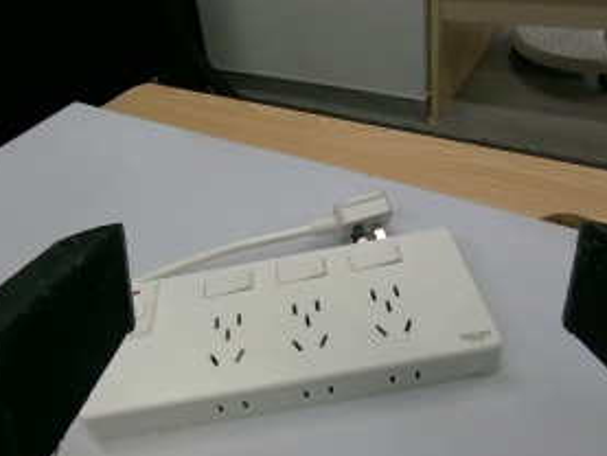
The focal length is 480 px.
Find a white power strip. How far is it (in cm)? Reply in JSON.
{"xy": [347, 323], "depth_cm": 25.0}
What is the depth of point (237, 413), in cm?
24.1
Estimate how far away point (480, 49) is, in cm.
180.0
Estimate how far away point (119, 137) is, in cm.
50.0
